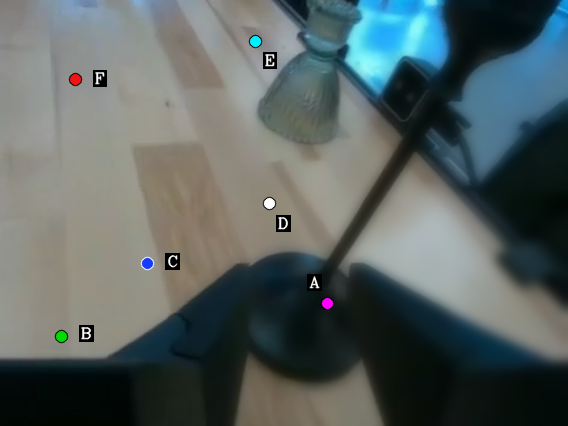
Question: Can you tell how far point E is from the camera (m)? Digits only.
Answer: 0.433

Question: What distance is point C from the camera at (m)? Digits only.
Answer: 0.197

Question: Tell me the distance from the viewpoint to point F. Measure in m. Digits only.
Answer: 0.292

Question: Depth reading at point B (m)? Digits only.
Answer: 0.160

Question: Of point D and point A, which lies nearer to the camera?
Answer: point A

